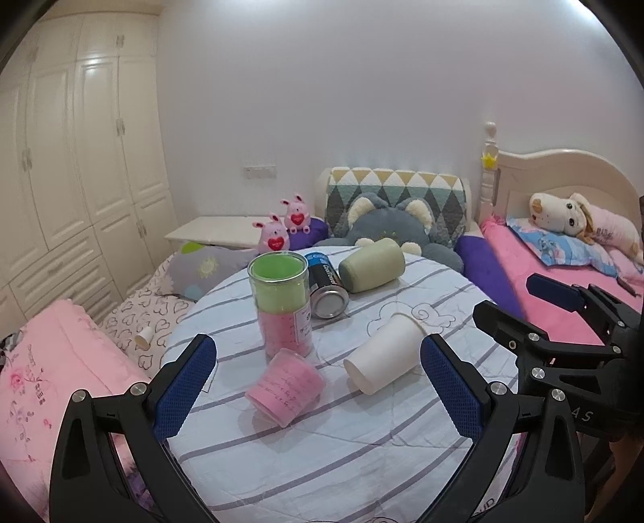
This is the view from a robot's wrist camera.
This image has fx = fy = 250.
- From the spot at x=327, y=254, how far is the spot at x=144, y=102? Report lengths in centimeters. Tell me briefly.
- 196 centimetres or so.
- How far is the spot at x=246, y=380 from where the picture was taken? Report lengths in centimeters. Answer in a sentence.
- It's roughly 28 centimetres from the lens.
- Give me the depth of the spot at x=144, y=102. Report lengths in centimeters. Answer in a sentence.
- I'd estimate 126 centimetres.
